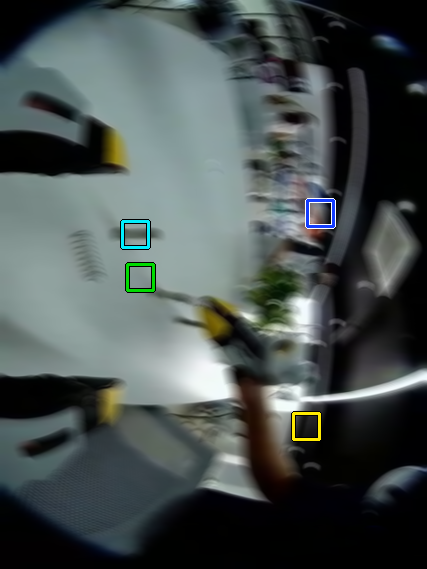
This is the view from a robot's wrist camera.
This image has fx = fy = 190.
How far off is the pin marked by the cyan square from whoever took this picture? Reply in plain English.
Roughly 0.192m from the viewpoint.
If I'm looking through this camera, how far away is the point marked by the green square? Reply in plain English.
I'd estimate 0.257m.
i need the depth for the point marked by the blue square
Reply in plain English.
The camera is 4.327m from the point marked by the blue square.
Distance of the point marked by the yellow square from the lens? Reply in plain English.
The depth is 3.309m.
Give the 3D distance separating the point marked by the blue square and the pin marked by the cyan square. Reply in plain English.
~5.546m
